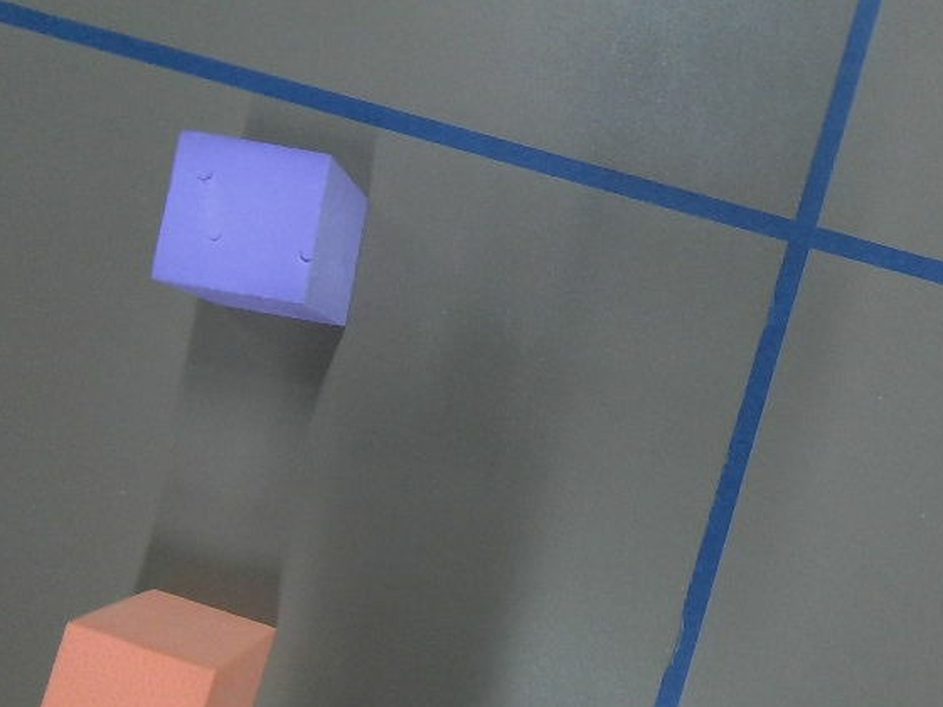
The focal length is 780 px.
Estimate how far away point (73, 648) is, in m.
0.292
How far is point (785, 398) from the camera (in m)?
0.352
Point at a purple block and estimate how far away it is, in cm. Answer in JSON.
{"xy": [261, 217], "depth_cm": 30.0}
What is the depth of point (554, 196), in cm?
35.8
